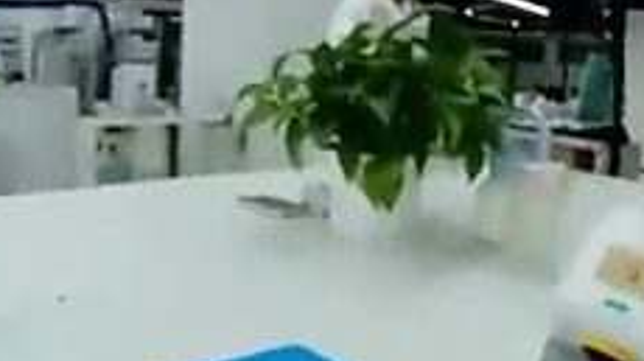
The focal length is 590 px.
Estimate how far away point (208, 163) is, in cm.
341.2
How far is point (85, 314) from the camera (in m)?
0.560
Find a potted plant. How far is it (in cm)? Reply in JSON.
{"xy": [410, 93], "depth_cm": 72.3}
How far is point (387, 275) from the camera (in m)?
0.703
